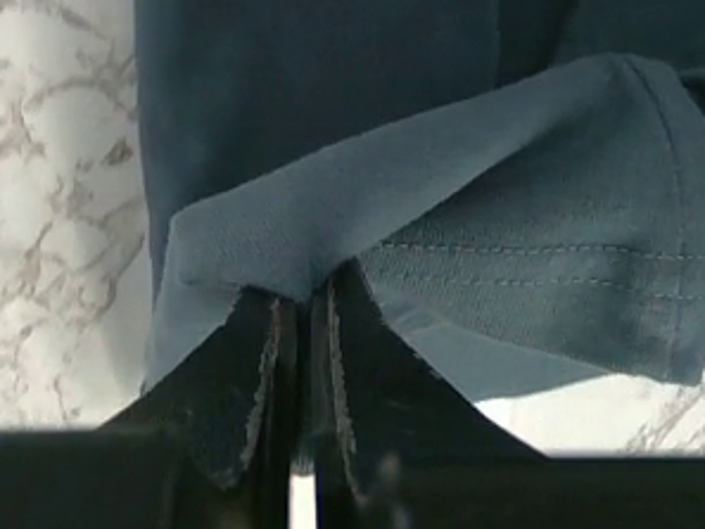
<question>Which one is deeper in the image, the point at 86,41 or the point at 604,394?</question>
<answer>point at 604,394</answer>
<question>So how far away from us is the point at 286,269 in this picture (cm)? No need to be exact.</question>
<answer>13</answer>
<question>Is the camera more than 7.7 centimetres away from the point at 409,200? Yes or no?</question>
<answer>yes</answer>
<question>how far away is the point at 587,17 from the camera in this shot
Measure in cm. No need to be exact.</question>
<answer>24</answer>
